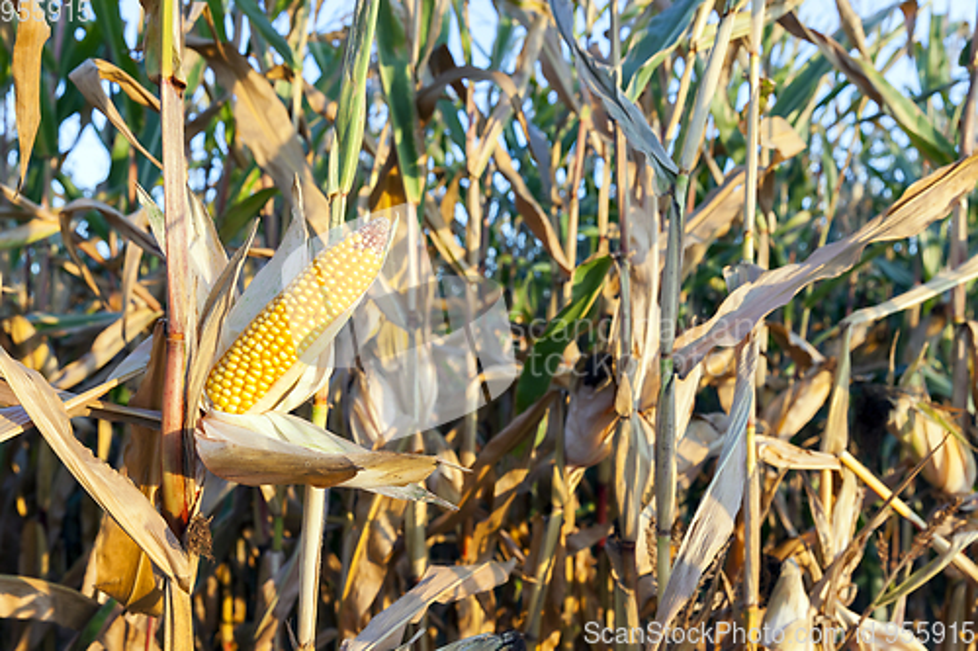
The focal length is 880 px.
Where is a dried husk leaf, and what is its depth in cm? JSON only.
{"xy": [304, 456], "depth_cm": 55.3}
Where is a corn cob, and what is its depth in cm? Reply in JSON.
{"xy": [296, 319], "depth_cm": 64.5}
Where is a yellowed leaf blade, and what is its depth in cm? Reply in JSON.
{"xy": [714, 501], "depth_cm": 74.0}
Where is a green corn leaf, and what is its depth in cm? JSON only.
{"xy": [560, 333], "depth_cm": 108.5}
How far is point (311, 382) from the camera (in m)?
0.684
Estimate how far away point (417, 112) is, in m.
1.072
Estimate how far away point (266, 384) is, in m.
0.654
